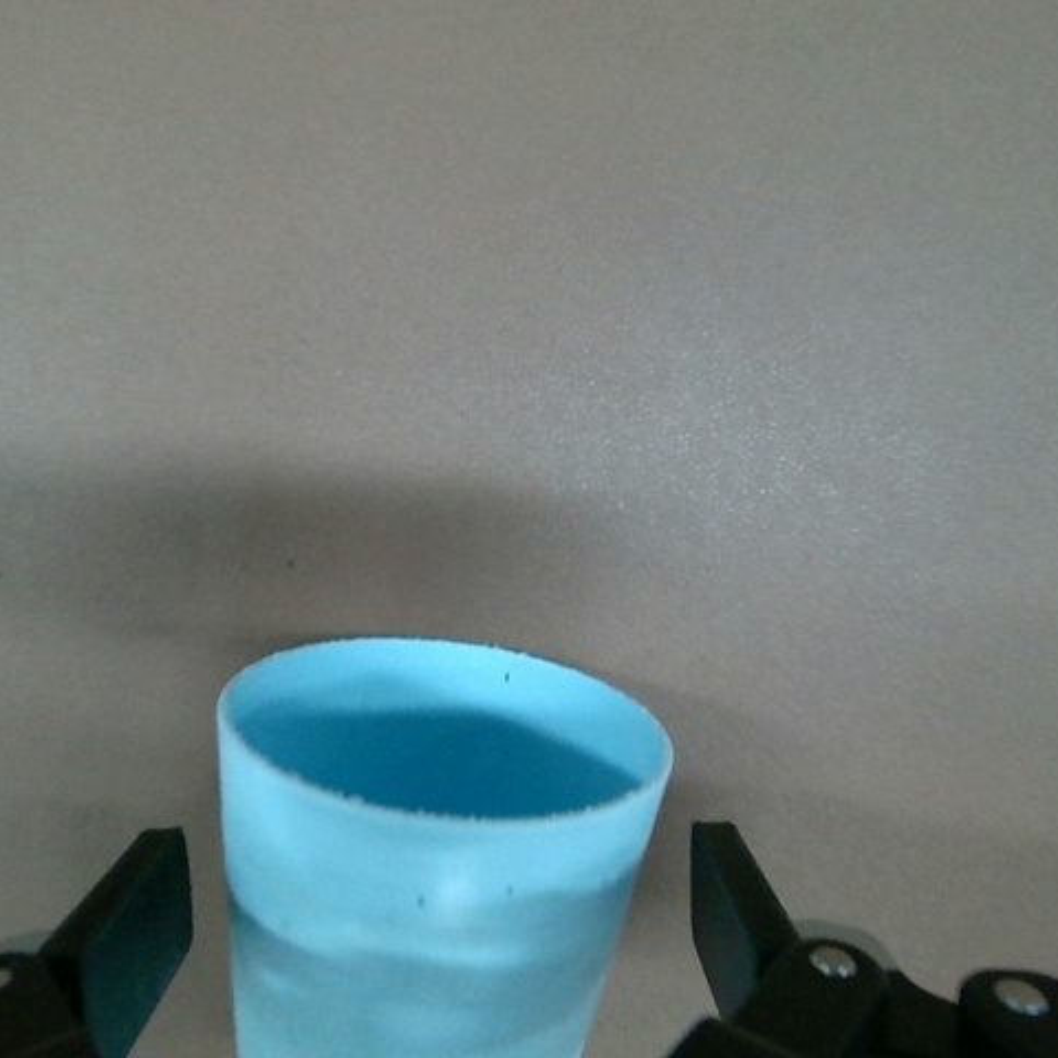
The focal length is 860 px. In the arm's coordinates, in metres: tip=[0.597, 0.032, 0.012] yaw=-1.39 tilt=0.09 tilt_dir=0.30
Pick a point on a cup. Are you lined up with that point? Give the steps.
Cup: pixel (437, 882)
Where the gripper would land: (440, 842)
Offset right in the image ≈ 0.003 m
Offset up in the image ≈ 0.013 m (measured parallel to the ground, though from here the point appears below the landing spot)
Image right, in the arm's axes = (cos(yaw), sin(yaw)) = (cos(-1.39), sin(-1.39)) = (0.180, -0.984)
Image up, in the arm's axes = (-sin(yaw), cos(yaw)) = (0.984, 0.180)
Move = offset right * image right + offset up * image up = 0.003 * (0.180, -0.984) + 0.013 * (0.984, 0.180) = (0.013, -0.001) m
Target = tip + move = (0.597, 0.032) + (0.013, -0.001) = (0.610, 0.031) m
Distance to move = sqrt(0.013^2 + (-0.001)^2) = 0.013 m
Lined up (within 0.02 m)? 0.013 < 0.02, so yes
